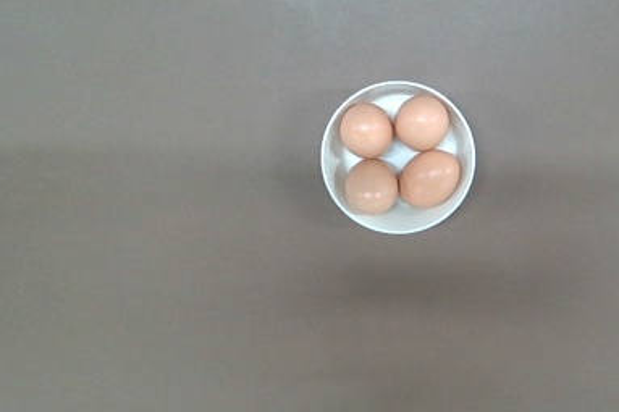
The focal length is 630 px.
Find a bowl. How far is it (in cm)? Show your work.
Position in the image: (406, 218)
Edge pixels: (322, 157), (474, 157)
Apparent span = 474 - 322 = 152 px
Actual span: about 12.0 cm
Distance from the camera = focal length * actual span / apparent span = 630 * 12.0 / 152 = 49.7 cm
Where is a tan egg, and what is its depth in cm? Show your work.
Position in the image: (370, 189)
Edge pixels: (370, 160), (370, 214)
Apparent span = 214 - 160 = 54 px
Actual span: about 4.2 cm
Distance from the camera = focal length * actual span / apparent span = 630 * 4.2 / 54 = 49.0 cm
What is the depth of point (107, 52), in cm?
51.3
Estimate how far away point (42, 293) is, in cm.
57.1
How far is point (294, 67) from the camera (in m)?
0.512
